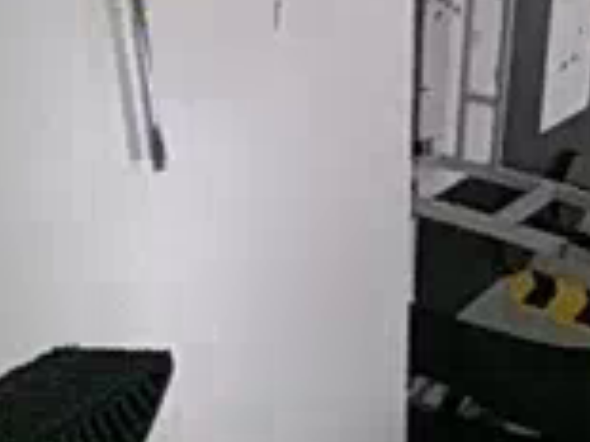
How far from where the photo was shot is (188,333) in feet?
1.646

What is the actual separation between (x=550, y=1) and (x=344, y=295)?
80.71 inches

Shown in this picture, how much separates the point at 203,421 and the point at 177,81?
212mm

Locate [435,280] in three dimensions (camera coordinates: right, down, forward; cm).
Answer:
(39.6, 16.5, 231.5)

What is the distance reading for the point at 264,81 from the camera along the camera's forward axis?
19.20 inches

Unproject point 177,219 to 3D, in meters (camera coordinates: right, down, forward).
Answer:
(-0.061, -0.002, 0.471)

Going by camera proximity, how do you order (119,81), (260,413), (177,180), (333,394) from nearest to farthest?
(119,81) < (177,180) < (260,413) < (333,394)

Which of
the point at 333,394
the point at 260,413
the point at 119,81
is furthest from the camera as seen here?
the point at 333,394

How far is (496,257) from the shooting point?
2581 millimetres

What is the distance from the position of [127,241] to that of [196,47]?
105mm

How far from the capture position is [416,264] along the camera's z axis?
2.199 meters

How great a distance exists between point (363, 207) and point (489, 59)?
66.86 inches

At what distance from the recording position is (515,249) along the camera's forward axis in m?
2.603

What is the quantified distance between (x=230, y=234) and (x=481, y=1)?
1760 millimetres

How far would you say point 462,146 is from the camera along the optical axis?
1946mm

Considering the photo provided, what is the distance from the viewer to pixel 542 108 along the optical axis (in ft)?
8.412

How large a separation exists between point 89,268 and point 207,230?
0.075 metres

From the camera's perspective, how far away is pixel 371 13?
543 millimetres

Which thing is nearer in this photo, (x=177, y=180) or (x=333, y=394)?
(x=177, y=180)

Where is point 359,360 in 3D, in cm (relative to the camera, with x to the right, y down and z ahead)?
(5.2, 10.6, 65.3)

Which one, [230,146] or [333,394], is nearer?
[230,146]

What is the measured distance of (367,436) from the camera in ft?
2.272
